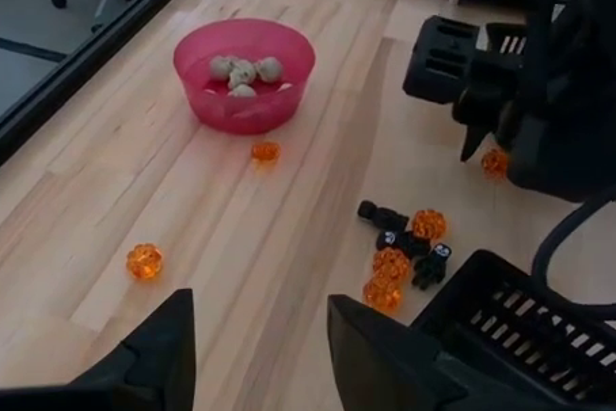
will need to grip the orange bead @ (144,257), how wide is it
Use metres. 0.023
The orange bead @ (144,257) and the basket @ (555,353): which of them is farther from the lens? orange bead
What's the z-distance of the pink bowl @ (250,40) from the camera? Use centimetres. 40.2
